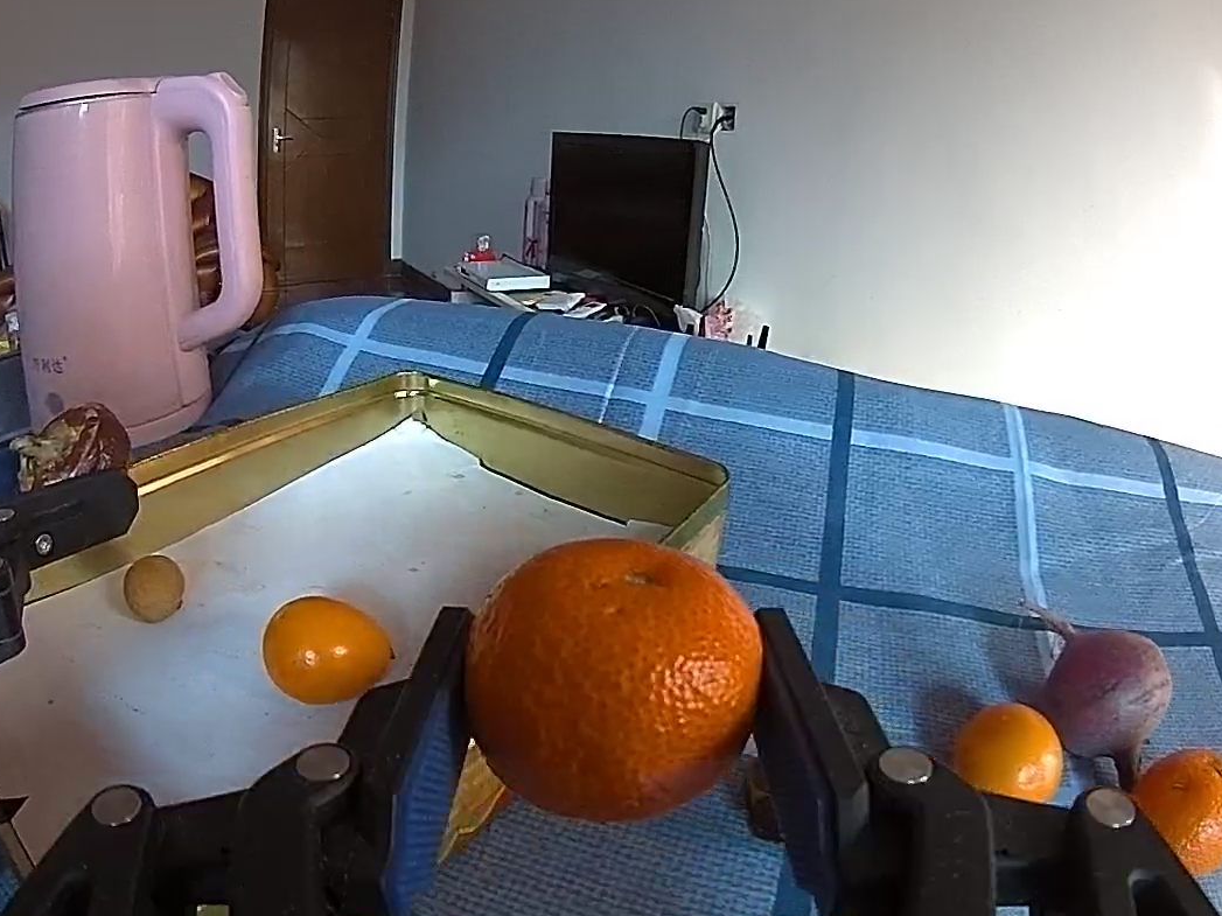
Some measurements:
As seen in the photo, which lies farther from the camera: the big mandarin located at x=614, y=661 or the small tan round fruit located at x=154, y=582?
The small tan round fruit.
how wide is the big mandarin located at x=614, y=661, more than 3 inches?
No.
